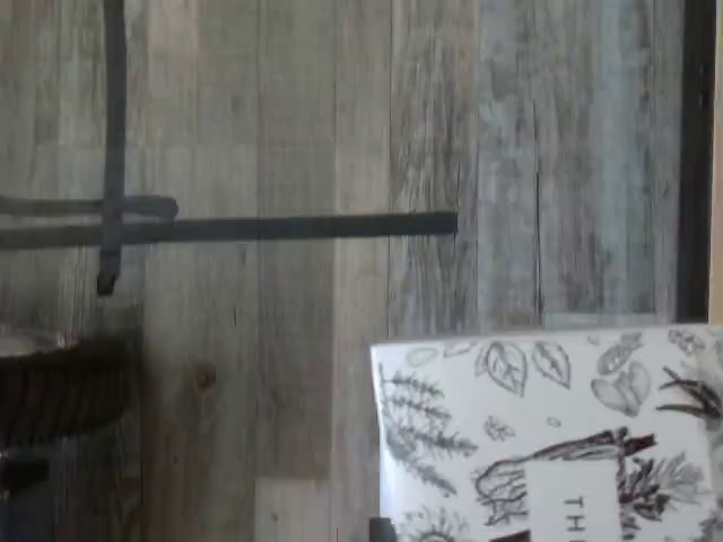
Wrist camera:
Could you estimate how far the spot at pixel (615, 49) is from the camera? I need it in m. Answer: 0.533 metres
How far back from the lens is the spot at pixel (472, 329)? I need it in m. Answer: 0.548 metres
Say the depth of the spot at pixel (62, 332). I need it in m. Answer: 0.598 metres
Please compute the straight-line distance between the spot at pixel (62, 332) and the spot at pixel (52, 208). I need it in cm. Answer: 10.9 centimetres
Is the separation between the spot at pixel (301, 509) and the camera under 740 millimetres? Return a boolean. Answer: True
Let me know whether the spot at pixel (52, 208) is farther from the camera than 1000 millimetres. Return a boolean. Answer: False
